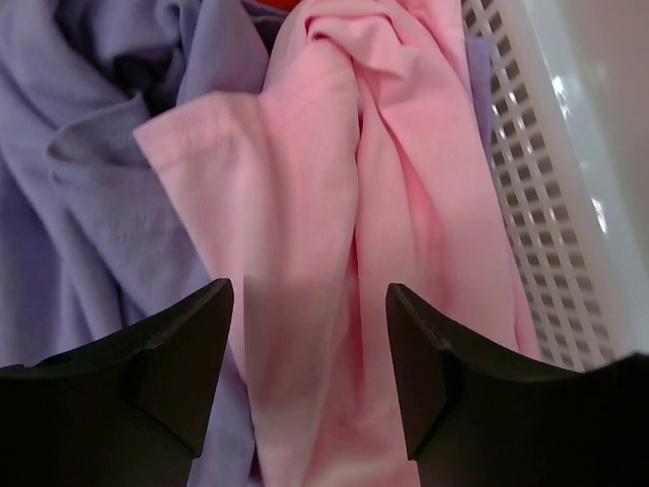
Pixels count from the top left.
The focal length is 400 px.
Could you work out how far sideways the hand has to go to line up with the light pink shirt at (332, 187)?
Right: 0.9 cm.
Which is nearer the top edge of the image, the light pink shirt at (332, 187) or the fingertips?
The light pink shirt at (332, 187).
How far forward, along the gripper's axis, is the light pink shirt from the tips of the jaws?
4.1 cm.
